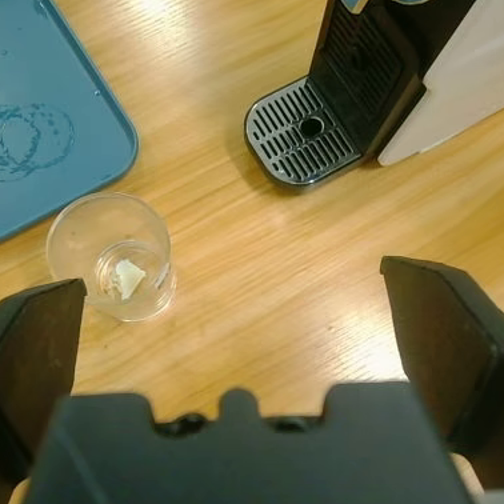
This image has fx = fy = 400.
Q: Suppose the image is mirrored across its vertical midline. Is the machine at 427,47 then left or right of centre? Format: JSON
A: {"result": "left"}
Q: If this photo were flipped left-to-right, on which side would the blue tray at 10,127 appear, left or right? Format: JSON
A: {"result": "right"}
